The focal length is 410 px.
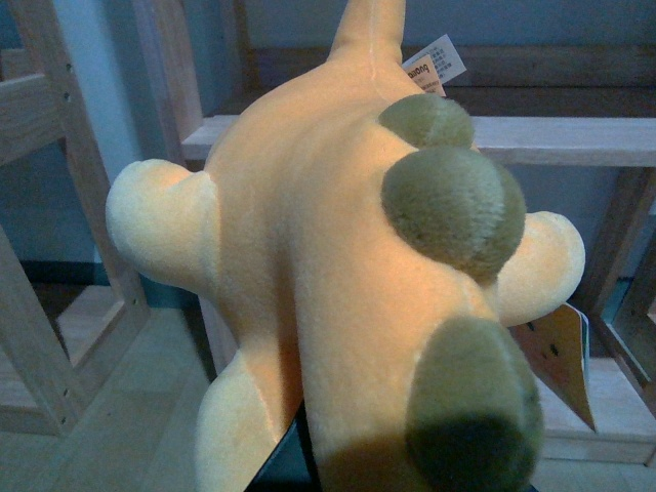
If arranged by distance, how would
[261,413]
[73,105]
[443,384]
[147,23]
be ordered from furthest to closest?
[73,105] → [147,23] → [261,413] → [443,384]

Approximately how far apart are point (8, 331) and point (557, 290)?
2.319ft

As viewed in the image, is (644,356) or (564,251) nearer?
(564,251)

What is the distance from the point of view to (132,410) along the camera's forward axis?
68.8 cm

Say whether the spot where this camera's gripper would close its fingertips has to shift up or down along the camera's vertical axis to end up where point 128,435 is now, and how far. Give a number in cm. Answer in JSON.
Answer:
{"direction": "down", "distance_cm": 27.6}

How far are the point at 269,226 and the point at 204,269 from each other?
0.034 meters

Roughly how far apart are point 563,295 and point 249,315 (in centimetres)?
11.0

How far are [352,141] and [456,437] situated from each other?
0.052 metres

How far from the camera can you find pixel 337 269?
66 millimetres

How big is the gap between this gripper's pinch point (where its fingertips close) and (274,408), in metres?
0.031

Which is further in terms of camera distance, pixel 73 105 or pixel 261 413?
pixel 73 105

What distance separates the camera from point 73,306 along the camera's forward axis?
806 mm

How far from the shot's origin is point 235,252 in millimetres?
113

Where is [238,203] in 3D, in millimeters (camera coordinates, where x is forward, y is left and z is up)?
(114, 25, 13)

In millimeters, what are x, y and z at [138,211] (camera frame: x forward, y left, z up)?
(131, 61, 13)

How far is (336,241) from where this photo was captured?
6.8 centimetres

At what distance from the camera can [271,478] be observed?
0.200 feet

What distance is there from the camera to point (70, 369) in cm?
68.7

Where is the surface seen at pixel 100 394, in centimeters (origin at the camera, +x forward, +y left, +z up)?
(70.9, 39.8, -25.2)

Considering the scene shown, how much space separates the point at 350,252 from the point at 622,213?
2.577 ft

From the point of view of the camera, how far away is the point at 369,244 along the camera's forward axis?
0.063 m

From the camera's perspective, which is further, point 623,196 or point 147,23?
point 623,196

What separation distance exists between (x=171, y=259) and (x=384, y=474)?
0.096 m

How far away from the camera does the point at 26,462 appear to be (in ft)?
2.001

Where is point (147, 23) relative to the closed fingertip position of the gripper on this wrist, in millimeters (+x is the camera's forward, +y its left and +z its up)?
(253, 166, 222)

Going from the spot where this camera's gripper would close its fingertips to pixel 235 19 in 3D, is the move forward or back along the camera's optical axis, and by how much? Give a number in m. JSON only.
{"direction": "forward", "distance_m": 0.433}

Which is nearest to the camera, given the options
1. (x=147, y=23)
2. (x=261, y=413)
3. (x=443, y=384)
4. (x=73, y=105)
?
(x=443, y=384)
